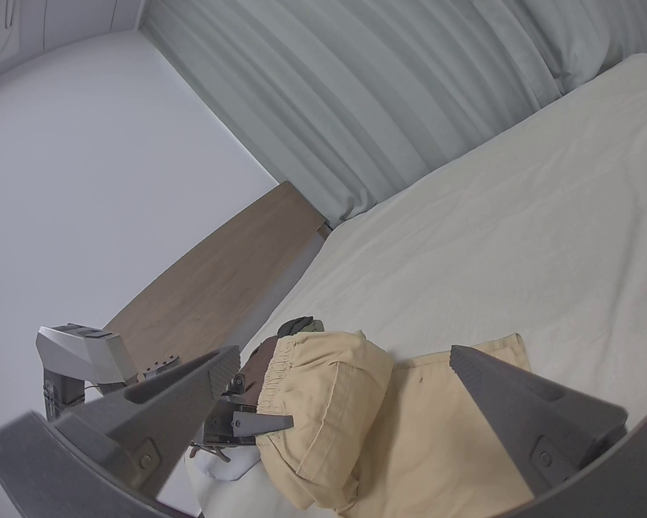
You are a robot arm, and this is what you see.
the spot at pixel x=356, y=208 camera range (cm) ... 138
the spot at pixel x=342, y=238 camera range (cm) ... 120
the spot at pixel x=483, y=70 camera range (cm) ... 62
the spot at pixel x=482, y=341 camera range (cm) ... 27
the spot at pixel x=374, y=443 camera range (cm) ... 26
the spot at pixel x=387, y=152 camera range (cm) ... 106
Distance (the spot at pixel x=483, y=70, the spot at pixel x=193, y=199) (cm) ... 155
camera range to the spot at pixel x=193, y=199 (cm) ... 114
